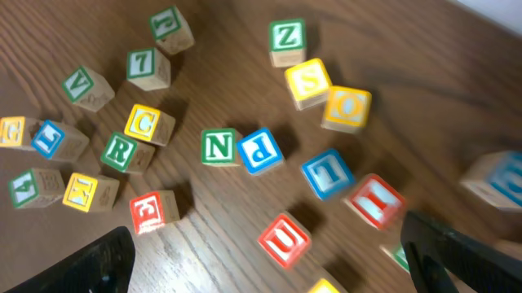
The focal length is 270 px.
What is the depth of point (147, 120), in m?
0.240
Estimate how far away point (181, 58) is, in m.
0.279
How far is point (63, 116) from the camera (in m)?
0.295
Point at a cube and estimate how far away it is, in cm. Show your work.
Pixel: (149, 127)
Opposite edges: (129, 118), (171, 132)
Span in the image = sqrt((171 - 129)**2 + (132 - 118)**2) = 44 px
True span ~ 4.0 cm
Depth = focal length * true span / span in the image = 270 * 4.0 / 44 = 24.5 cm
